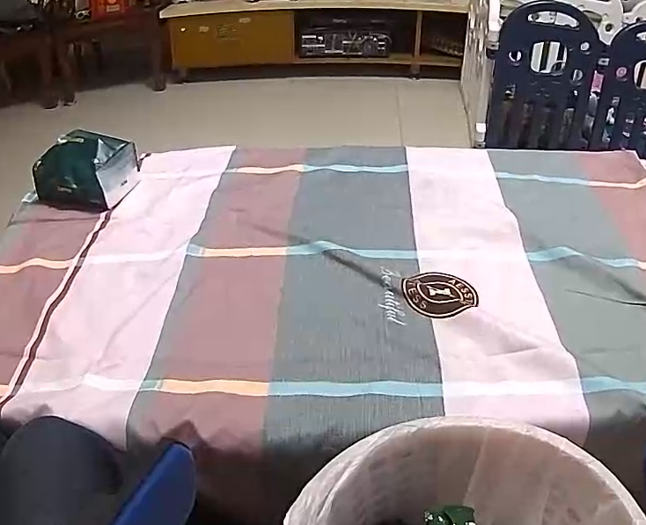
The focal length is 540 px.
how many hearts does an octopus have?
three hearts
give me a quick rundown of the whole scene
a big cloth with pink, grey and reddish stripes is spread out in a room with a pale floor, and a dark green package sits at its far left corner. a white bin is in front at the bottom right. at the back there's a low wooden cabinet and some dark blue fence panels.
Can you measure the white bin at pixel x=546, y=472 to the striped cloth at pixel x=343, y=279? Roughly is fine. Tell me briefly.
It comes to 30 centimeters.
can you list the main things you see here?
striped cloth, green package, white bin, wooden cabinet, dark blue fence panels
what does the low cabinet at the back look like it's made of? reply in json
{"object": "low cabinet", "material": "wood"}
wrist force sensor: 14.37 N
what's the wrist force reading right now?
the wrist force sensor reads 14.37 N.
